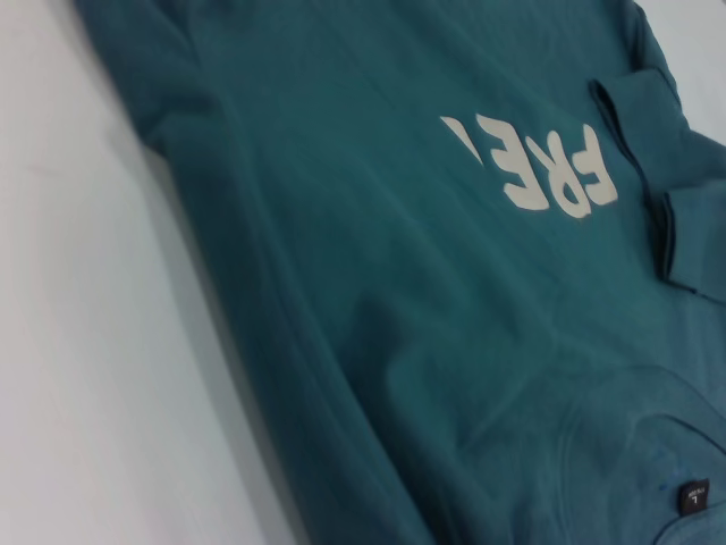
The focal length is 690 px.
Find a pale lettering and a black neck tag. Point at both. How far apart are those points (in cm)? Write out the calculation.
Pale lettering: at (531, 198), depth: about 34.4 cm
Black neck tag: at (692, 497), depth: about 31.2 cm
Gap across the image: about 15.2 cm
Depth gap = 34.4 - 31.2 = 3.2 cm
Straight-line distance = sqrt(gap across the image^2 + depth gap^2) = sqrt(15.2^2 + 3.2^2) = 15.5 cm
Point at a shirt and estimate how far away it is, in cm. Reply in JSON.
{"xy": [374, 341], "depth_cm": 22.6}
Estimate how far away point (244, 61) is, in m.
0.244
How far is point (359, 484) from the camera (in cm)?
19.6
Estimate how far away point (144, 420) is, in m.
0.182
